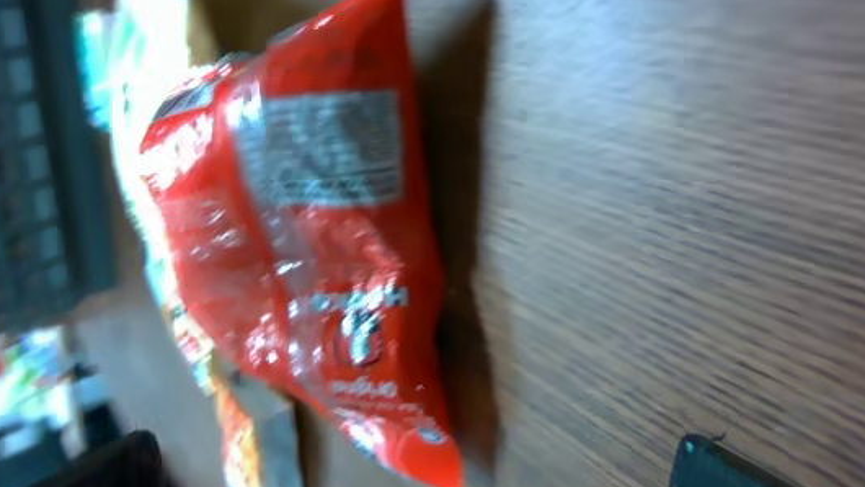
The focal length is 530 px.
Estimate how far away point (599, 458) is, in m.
0.143
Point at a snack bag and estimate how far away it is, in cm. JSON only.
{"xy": [283, 174], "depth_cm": 14.9}
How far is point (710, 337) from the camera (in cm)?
11.6
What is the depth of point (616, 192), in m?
0.126
